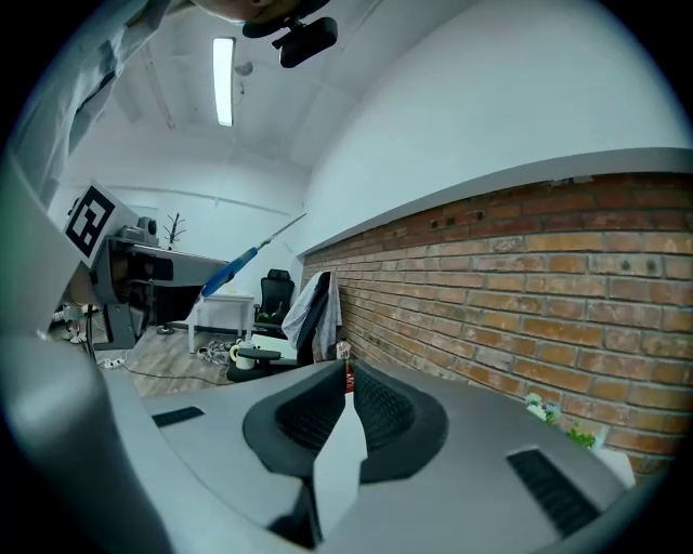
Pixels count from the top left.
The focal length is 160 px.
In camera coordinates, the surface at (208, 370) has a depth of 52.9 in.
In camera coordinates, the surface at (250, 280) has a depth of 100.5 in.
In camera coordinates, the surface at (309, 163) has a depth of 114.2 in.
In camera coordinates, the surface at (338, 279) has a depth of 57.2 in.
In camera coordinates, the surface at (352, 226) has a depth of 40.1 in.
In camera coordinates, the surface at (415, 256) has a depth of 28.9 in.
